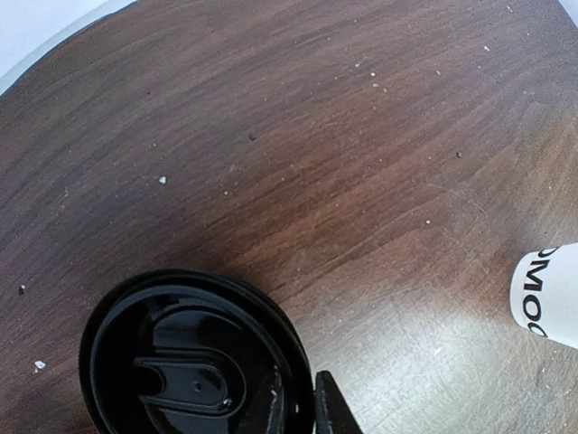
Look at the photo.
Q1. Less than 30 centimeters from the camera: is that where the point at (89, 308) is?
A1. yes

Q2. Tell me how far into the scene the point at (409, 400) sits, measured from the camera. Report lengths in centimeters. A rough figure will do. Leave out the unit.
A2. 16

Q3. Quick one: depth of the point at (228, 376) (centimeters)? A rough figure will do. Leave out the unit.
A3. 11

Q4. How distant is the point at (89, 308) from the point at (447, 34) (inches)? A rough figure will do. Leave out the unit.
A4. 12

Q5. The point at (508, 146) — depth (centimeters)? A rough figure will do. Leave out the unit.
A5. 20

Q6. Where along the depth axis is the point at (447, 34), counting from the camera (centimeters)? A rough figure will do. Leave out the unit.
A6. 19

